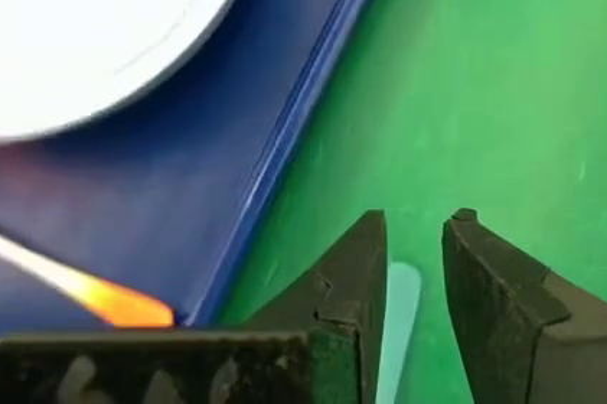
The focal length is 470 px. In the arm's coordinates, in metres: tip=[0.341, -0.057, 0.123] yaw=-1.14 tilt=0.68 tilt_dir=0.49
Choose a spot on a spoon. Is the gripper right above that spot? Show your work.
Spoon: at (126, 308)
Where the gripper would land: (407, 269)
Offset right in the image ~ -0.137 m
Offset up in the image ~ -0.017 m
Image right, in the arm's axes = (cos(yaw), sin(yaw)) = (cos(-1.14), sin(-1.14)) = (0.418, -0.909)
Image up, in the arm's axes = (-sin(yaw), cos(yaw)) = (0.909, 0.418)
Move = offset right * image right + offset up * image up = -0.137 * (0.418, -0.909) + (-0.017) * (0.909, 0.418) = (-0.073, 0.117) m
New position = tip + move = (0.341, -0.057) + (-0.073, 0.117) = (0.268, 0.060) m
Distance to move = sqrt((-0.073)**2 + 0.117**2) = 0.138 m
Lined up (within 0.02 m)? 0.138 >= 0.02, so no
